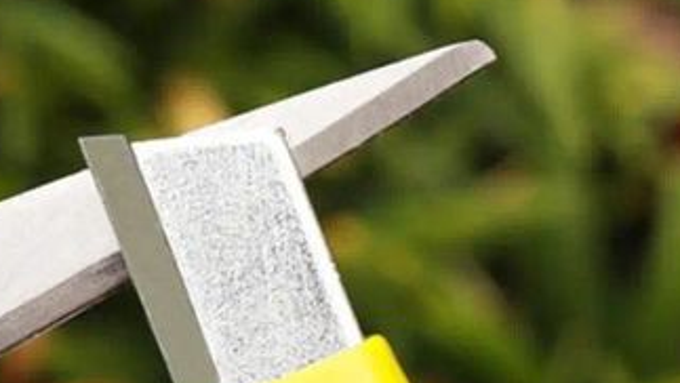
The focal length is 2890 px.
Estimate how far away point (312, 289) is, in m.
0.221
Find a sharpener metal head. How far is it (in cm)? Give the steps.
Pixel: (224, 257)
Endpoints: (148, 142), (295, 371)
Apparent size = √((295 - 148)² + (371 - 142)²) = 272 px
True size ≈ 2.1 cm
Depth = focal length · true size / apparent size = 2890 · 2.1 / 272 = 22.3 cm
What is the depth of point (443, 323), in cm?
33.0
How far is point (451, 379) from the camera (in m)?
0.345
